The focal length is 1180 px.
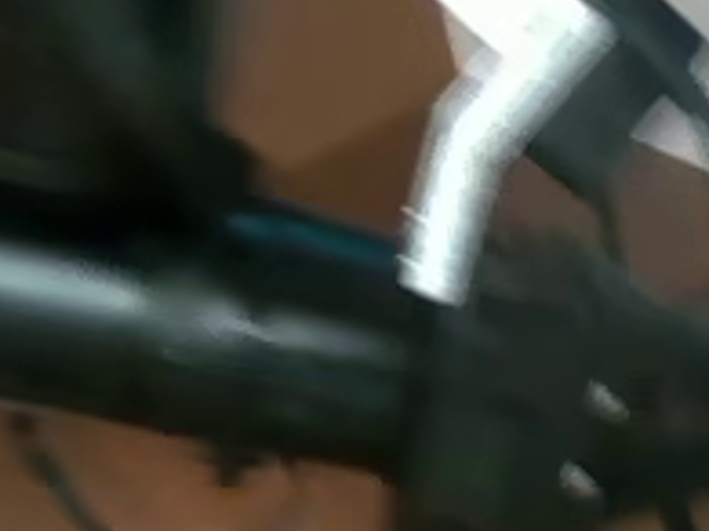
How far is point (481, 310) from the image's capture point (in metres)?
0.236

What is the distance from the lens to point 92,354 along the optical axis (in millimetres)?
254

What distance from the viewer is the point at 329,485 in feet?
2.543

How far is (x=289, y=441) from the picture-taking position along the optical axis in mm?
259

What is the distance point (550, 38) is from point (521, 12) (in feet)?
0.057

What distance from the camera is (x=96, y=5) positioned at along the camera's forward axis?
227 mm

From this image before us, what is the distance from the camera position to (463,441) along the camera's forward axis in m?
0.235

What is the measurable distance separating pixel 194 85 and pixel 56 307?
0.172ft

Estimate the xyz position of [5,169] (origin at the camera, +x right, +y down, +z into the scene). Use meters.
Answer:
(-0.064, -0.018, 0.246)

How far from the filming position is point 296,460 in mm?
264

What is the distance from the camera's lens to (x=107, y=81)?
9.22 inches

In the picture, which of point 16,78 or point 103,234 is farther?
point 103,234

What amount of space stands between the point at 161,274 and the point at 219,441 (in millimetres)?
38

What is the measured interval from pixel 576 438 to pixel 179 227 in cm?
9.7

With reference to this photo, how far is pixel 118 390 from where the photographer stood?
0.257 meters

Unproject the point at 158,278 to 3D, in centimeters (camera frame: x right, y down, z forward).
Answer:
(-3.8, 0.3, 25.4)

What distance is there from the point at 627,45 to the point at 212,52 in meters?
0.081

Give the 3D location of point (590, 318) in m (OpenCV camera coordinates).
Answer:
(0.052, 0.011, 0.255)

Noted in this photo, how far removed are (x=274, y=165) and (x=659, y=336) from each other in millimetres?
898
